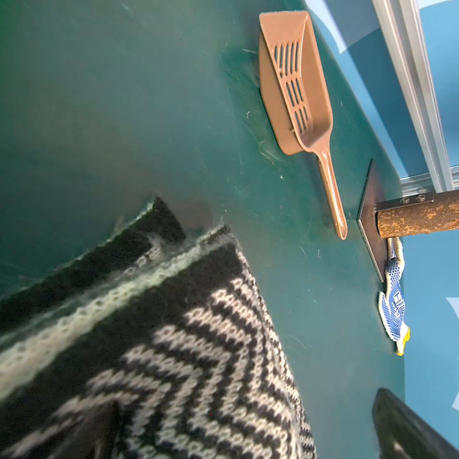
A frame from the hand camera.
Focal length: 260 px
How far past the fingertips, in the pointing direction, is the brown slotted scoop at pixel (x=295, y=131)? 15.4 centimetres
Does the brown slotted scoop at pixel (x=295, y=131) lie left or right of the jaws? right
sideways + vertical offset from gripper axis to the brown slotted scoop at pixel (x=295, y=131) right 4.0 centimetres, up 6.8 centimetres
